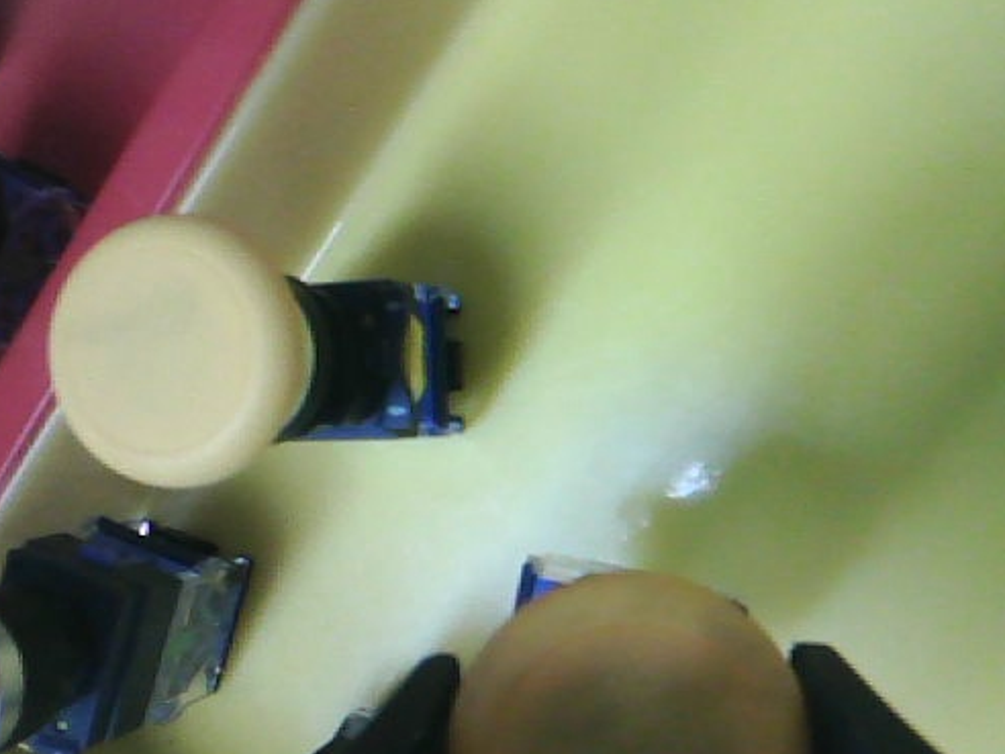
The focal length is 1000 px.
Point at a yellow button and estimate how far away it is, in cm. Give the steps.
Position in the image: (180, 336)
Edge pixels: (83, 260), (268, 444)
Size in the image = √((268 - 83)² + (444 - 260)²) = 261 px
Actual size ≈ 3.8 cm
Distance = focal length × actual size / size in the image = 1000 × 3.8 / 261 = 14.6 cm
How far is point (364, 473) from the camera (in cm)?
22.2
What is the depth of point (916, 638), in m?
0.200
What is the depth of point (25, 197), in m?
0.208
